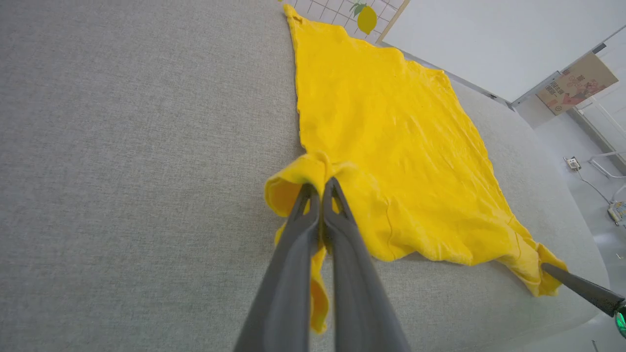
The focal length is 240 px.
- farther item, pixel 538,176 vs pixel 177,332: pixel 538,176
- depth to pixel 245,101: 240 mm
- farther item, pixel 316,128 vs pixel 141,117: pixel 316,128
